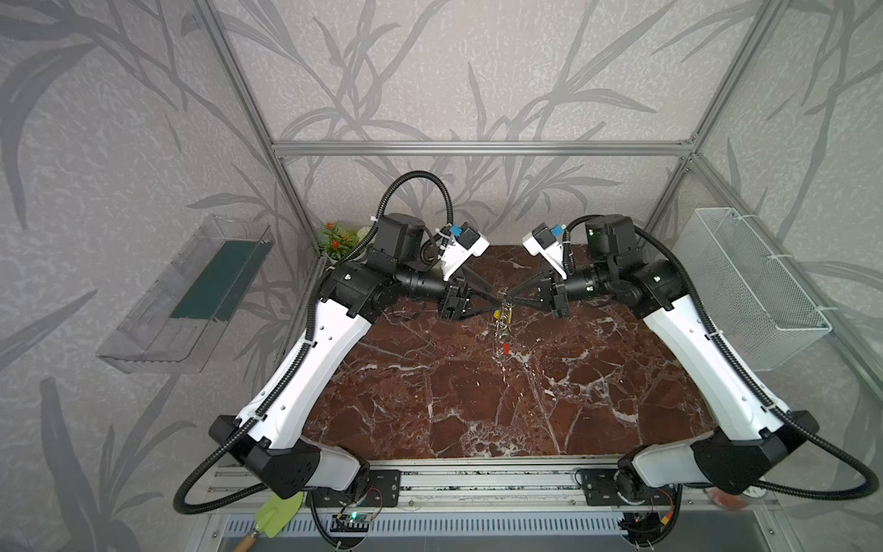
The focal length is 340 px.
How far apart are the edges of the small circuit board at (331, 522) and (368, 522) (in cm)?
7.7
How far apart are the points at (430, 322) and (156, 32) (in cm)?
85.4
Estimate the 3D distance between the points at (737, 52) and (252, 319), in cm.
137.5
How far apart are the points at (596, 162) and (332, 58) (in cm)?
76.6
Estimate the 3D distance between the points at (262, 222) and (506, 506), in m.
0.96
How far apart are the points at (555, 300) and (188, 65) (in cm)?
87.4
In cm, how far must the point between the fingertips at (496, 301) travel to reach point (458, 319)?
8.4
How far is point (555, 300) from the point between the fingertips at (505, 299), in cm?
9.3
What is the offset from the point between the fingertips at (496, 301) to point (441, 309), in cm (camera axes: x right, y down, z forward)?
-9.1, 0.8, -6.1
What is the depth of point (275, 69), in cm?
81.7
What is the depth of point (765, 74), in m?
0.76
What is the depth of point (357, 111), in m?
0.90
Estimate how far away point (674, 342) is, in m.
0.46
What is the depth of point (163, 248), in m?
0.64
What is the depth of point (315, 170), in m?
1.03
